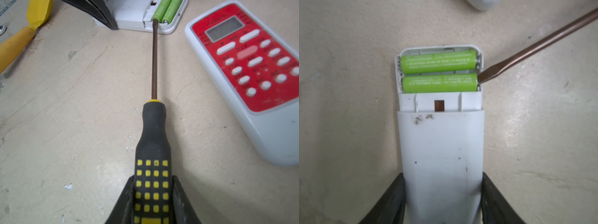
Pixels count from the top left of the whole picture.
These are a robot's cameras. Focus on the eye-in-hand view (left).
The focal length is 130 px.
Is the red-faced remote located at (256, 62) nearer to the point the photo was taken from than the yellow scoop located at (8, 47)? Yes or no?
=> Yes
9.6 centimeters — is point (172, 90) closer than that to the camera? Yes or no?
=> No
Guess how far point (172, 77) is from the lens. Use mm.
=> 130 millimeters
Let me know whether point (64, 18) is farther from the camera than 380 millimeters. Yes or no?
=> No
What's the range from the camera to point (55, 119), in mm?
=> 163 millimeters
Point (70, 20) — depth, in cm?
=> 23.7 centimeters
